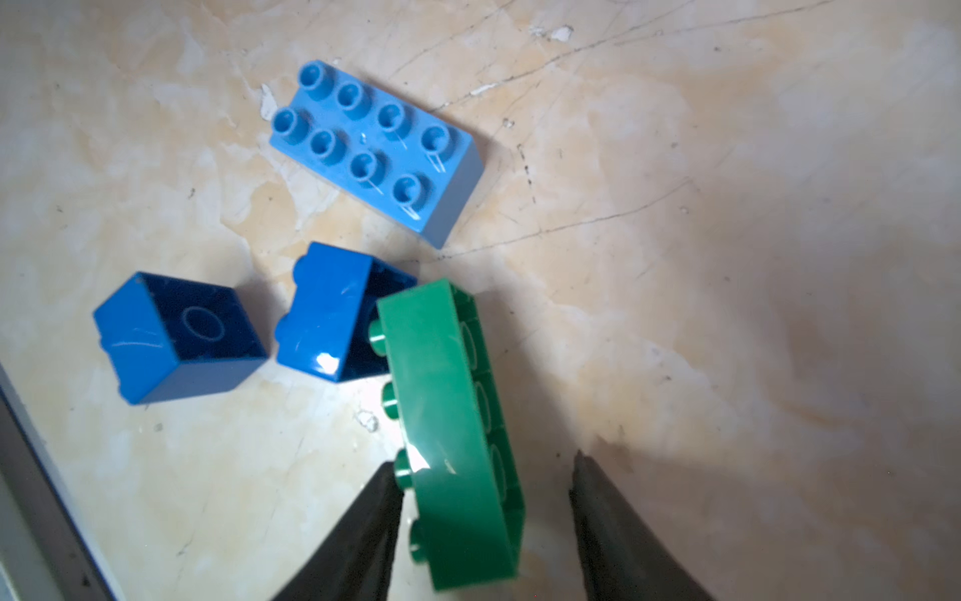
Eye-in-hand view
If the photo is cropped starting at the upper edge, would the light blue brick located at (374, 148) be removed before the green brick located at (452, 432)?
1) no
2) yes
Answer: 2
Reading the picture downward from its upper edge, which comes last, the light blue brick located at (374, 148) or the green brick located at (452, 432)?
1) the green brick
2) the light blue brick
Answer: 1
